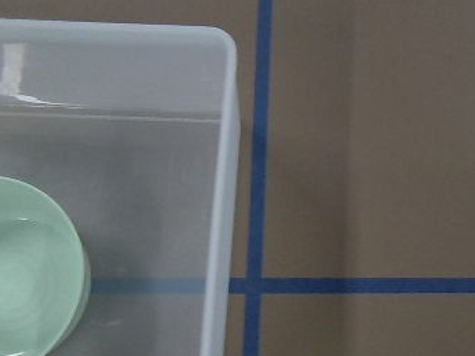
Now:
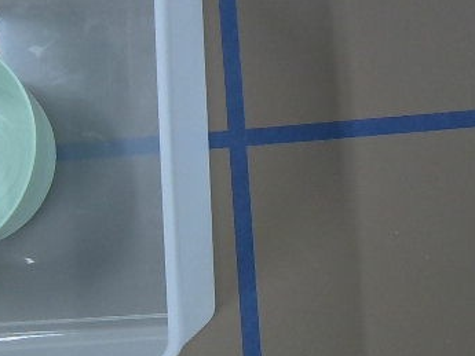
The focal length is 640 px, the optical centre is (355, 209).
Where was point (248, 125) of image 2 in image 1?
[264, 275]
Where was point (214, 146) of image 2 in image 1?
[232, 291]
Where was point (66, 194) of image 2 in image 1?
[93, 324]
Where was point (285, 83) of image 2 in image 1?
[301, 240]
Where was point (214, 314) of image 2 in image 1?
out of view
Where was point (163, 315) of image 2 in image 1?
out of view
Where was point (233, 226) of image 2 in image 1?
out of view
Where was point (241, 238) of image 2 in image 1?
out of view
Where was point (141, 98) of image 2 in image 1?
[171, 243]
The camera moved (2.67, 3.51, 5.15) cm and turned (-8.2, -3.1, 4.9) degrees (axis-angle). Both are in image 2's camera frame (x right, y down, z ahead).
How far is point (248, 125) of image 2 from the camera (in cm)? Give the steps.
Same point in image 1: (264, 275)
Lens distortion: small
Without the rotation = (264, 275) rotated by (8.2, 3.1, -4.9) degrees = (301, 189)
Disparity in y = 189 - 125 = 64 px
Pixels from centre = 189 - 209 = -20 px
Depth = (focal length × move down - pixels from centre × move ahead) / disparity = (640 × 3.51 - (-20) × 5.15) / 64 = (2246.4 - (-103)) / 64 = 2349.4 / 64 = 36.7 cm
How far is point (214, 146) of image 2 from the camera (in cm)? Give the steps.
Same point in image 1: (232, 291)
Lens distortion: small
Without the rotation = (232, 291) rotated by (8.2, 3.1, -4.9) degrees = (272, 207)
Disparity in y = 207 - 146 = 61 px
Pixels from centre = 207 - 209 = -2 px
Depth = (focal length × move down - pixels from centre × move ahead) / disparity = (640 × 3.51 - (-2) × 5.15) / 61 = (2246.4 - (-10.3)) / 61 = 2256.7 / 61 = 37.0 cm
